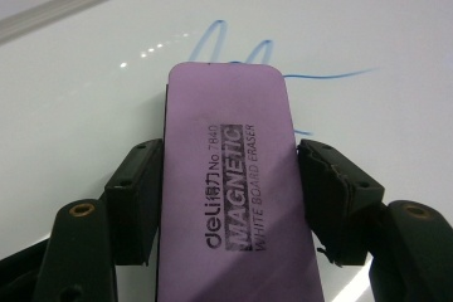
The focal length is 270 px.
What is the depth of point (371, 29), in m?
0.179
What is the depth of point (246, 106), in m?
0.098
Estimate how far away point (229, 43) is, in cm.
16.5
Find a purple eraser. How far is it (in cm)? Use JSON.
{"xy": [237, 256], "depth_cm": 7.7}
